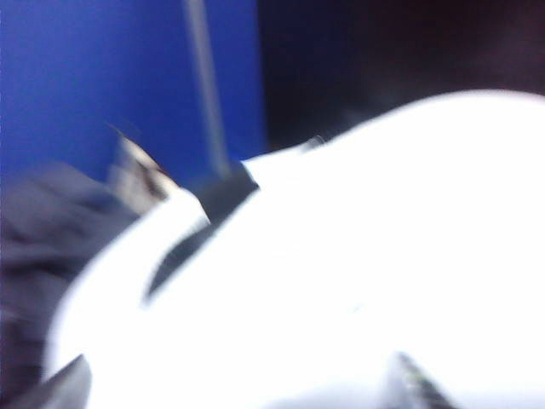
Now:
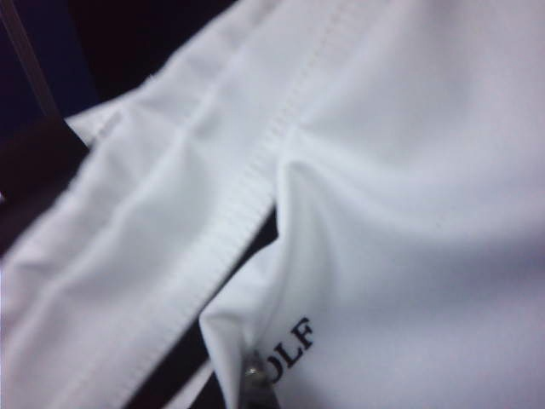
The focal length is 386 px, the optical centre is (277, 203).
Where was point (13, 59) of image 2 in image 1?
[192, 73]
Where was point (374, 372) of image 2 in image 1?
out of view
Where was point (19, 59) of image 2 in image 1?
[196, 73]
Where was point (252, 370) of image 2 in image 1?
on the gripper
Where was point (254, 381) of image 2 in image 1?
on the gripper
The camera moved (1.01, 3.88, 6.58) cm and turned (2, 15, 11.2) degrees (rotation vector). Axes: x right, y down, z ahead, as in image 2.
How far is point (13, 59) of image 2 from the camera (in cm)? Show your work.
Match in image 1: (192, 73)
Lens distortion: small
With the camera's turn undone = (192, 73) rotated by (-2, -15, -11.2) degrees = (53, 106)
Disparity in y = 106 - 59 = 47 px
Pixels from centre = 106 - 203 = -97 px
Depth = (focal length · move down - pixels from centre · move ahead) / disparity = (386 · 3.88 - (-97) · 6.58) / 47 = (1497.68 - (-638.26)) / 47 = 2135.94 / 47 = 45.4 cm
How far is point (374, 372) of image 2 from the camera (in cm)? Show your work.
Match in image 1: out of view, so can't triangulate
Estimated depth ≈ 13.3 cm
